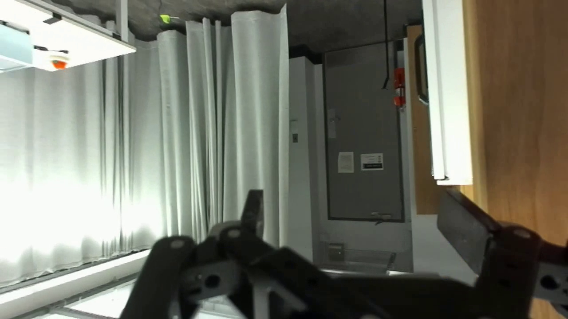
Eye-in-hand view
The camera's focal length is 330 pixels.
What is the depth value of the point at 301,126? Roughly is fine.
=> Estimated at 5.33 metres.
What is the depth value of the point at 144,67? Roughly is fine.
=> Estimated at 4.38 metres.
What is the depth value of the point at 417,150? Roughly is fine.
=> Estimated at 4.07 metres.
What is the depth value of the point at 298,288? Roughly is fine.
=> Estimated at 0.08 metres.
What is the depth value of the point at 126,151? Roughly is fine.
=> Estimated at 4.25 metres.
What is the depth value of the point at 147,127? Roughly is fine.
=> Estimated at 4.39 metres.
